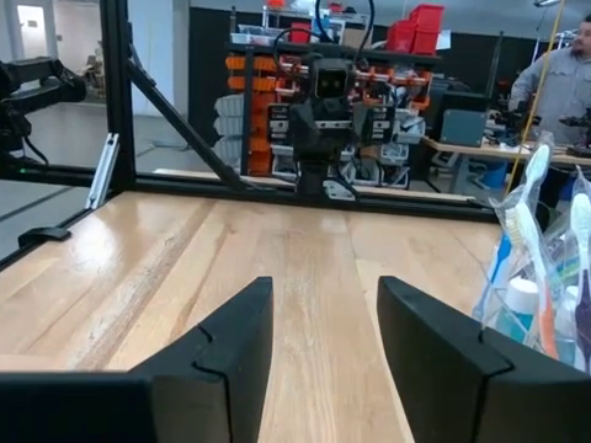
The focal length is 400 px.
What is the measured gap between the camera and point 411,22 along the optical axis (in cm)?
214.8

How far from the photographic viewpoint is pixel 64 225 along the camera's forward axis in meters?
0.574

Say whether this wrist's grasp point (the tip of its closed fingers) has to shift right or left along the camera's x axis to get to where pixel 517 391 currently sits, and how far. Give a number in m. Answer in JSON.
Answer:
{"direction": "right", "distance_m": 0.021}

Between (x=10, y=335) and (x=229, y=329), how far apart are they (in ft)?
1.229

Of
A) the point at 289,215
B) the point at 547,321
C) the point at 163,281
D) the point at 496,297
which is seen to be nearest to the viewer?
the point at 547,321

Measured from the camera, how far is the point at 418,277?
524 millimetres

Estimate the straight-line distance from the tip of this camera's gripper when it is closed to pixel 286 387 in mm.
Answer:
242

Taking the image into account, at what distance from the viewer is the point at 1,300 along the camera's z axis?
0.391 m

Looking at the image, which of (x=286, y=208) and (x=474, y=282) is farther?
(x=286, y=208)

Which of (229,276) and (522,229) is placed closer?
(522,229)

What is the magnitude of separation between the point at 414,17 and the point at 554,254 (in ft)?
7.280

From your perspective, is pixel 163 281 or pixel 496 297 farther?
pixel 163 281

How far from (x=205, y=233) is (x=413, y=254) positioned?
1.023ft

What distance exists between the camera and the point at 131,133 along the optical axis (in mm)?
719

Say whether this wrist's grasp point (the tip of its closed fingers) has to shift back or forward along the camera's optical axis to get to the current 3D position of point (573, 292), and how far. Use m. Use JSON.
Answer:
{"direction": "forward", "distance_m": 0.165}

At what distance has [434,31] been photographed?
212.7cm

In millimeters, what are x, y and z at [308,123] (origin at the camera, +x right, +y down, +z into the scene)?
(17, -131, 534)

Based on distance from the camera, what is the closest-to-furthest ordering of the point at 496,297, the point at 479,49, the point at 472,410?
1. the point at 472,410
2. the point at 496,297
3. the point at 479,49

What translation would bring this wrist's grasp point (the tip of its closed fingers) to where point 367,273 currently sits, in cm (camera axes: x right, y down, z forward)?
(8.6, 5.0, 41.3)

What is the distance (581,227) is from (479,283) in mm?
265

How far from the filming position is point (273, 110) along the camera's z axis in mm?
569

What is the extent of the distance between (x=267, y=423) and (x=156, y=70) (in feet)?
17.345

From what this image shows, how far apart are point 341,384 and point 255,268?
0.211m

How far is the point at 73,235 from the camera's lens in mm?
551

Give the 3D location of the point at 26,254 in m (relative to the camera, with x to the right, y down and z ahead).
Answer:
(-0.338, 0.041, 0.486)

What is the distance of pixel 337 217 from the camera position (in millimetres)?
720

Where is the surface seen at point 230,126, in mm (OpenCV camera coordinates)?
(-471, -691, 2864)
